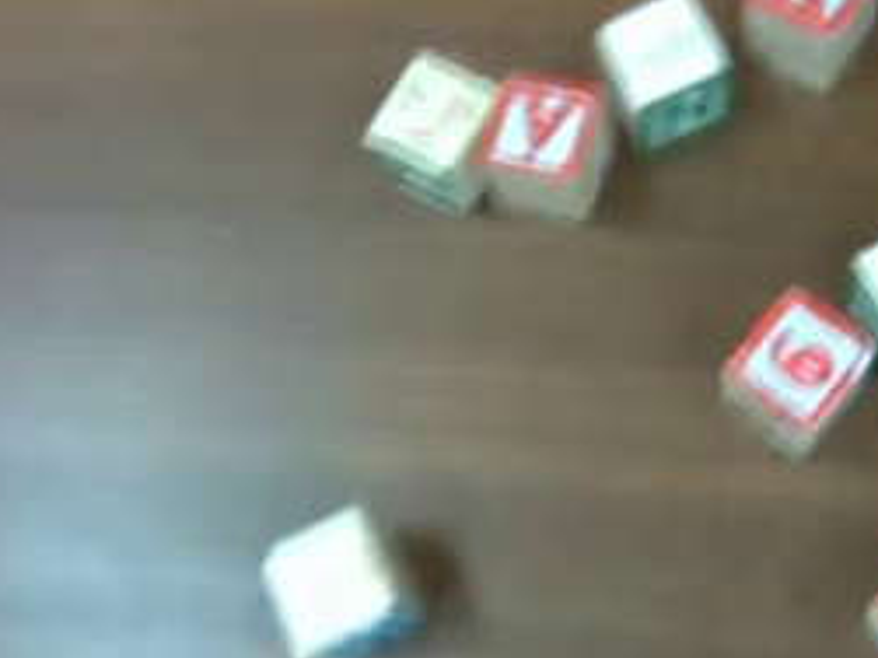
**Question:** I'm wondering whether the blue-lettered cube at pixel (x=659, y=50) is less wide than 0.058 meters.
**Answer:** Yep

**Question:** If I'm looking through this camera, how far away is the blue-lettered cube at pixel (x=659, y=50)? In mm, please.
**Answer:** Around 327 millimeters.

